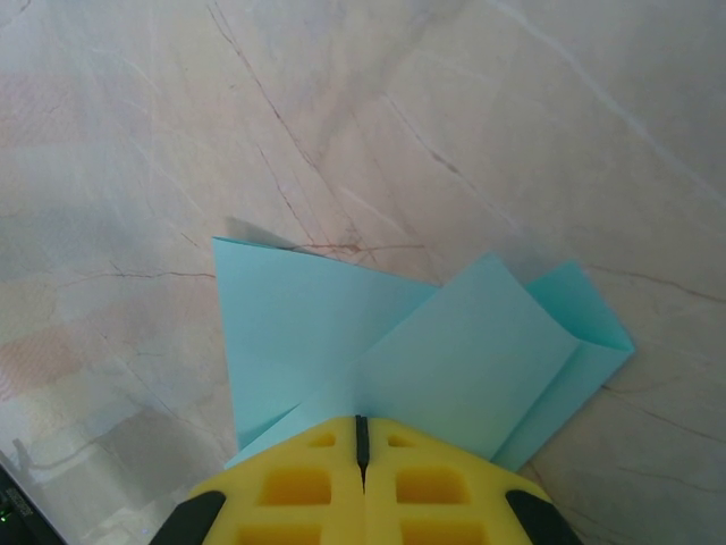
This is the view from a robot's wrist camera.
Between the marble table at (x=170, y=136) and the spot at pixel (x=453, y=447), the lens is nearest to the spot at pixel (x=453, y=447).
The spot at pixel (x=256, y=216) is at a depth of 9 centimeters.
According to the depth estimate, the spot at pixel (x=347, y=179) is 8 centimeters from the camera.
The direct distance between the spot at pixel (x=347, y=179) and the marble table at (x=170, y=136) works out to 5 centimeters.
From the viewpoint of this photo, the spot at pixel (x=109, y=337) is 16 centimeters away.
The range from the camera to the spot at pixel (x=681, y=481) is 6 centimeters.
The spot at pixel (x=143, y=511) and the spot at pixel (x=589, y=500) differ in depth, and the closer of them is the spot at pixel (x=589, y=500).
